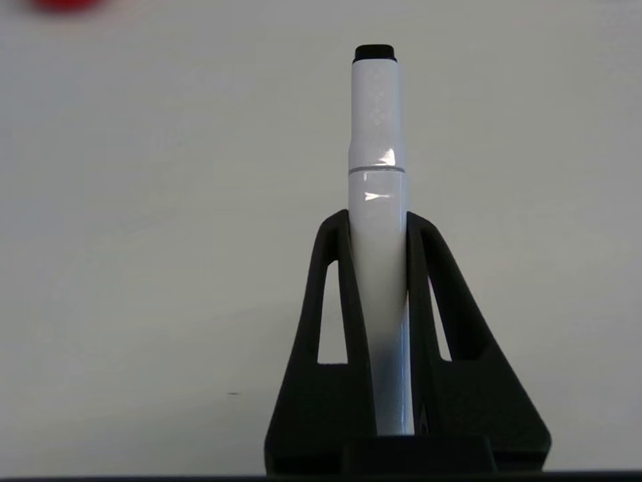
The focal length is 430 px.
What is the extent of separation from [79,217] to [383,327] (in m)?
0.15

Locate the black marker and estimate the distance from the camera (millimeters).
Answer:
(378,201), 113 millimeters

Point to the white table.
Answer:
(81, 268)

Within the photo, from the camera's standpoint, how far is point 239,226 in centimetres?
19.8

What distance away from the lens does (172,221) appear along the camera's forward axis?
19.8 cm

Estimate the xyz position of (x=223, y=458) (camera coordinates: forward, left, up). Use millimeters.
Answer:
(169, 38, -85)

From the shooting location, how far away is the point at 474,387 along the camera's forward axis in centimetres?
7.4

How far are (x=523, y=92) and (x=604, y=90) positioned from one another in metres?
0.05

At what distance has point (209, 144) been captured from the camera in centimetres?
21.0

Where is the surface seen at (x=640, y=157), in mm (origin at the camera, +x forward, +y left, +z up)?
(213, -167, 43)

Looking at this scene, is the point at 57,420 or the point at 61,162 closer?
the point at 57,420

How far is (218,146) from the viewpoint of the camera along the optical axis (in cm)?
21.0

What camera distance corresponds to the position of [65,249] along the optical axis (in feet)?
0.63

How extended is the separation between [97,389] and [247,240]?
0.08m

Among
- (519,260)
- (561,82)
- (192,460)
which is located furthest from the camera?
(561,82)

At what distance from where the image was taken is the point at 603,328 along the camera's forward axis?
0.19 metres

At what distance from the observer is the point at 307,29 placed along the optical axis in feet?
0.76

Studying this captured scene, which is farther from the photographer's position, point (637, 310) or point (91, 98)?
point (91, 98)

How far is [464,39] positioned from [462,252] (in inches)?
4.84
